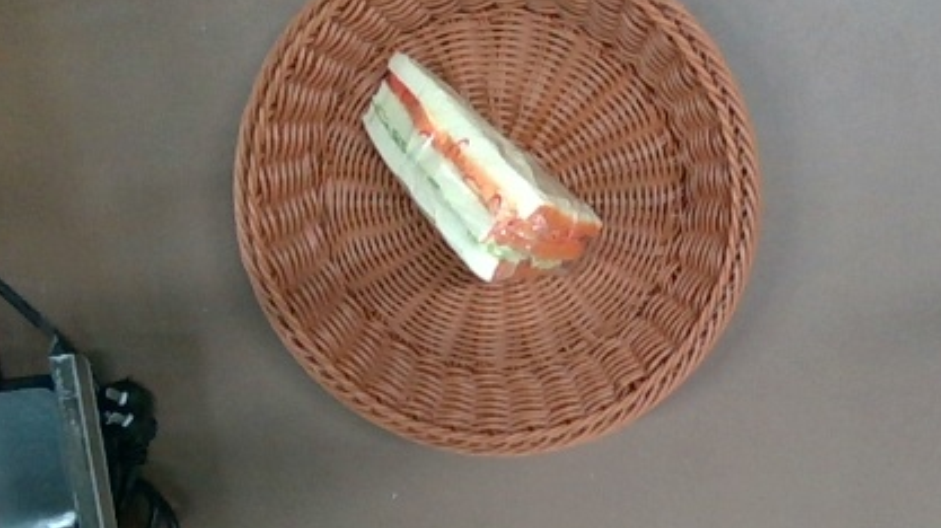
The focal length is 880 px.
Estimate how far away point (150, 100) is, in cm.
52.6
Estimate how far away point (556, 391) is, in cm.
53.9
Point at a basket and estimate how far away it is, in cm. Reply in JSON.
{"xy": [547, 30], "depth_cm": 50.0}
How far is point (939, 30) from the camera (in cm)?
51.1
